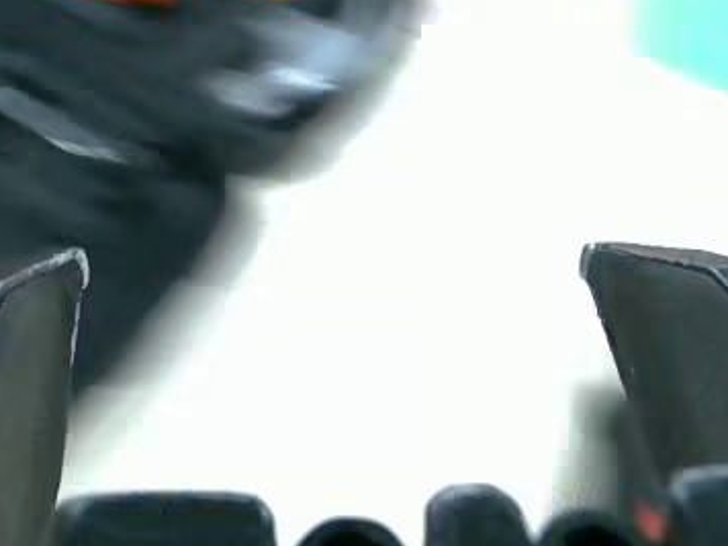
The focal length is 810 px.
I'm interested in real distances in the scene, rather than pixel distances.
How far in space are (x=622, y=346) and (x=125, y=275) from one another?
0.168 metres

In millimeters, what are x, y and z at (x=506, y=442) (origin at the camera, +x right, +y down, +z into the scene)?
(46, 55, 272)

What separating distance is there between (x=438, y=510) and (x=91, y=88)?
24.9 centimetres

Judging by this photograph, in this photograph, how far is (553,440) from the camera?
279 millimetres

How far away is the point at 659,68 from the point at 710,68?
3.2 cm

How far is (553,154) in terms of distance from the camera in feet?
1.218

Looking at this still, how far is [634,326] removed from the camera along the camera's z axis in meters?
0.100

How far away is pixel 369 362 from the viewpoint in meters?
0.271

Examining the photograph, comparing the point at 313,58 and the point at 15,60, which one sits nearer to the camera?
the point at 15,60

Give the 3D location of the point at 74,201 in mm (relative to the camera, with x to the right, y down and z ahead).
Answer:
(-91, -23, 247)

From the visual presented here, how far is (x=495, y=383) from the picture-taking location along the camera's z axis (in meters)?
0.285

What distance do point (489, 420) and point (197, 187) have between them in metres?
0.124

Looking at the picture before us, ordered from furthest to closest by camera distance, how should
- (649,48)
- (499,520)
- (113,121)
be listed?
(649,48), (113,121), (499,520)

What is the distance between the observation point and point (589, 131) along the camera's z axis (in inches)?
15.37

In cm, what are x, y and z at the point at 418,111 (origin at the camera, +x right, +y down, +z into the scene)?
(2.3, -7.1, 35.9)

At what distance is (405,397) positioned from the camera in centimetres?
26.9

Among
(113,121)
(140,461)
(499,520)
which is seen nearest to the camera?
(499,520)

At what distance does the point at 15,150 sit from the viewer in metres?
0.252

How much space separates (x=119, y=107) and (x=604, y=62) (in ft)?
0.861

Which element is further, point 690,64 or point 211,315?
point 690,64

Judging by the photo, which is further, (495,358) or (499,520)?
(495,358)

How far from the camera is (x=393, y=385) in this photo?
0.270 m
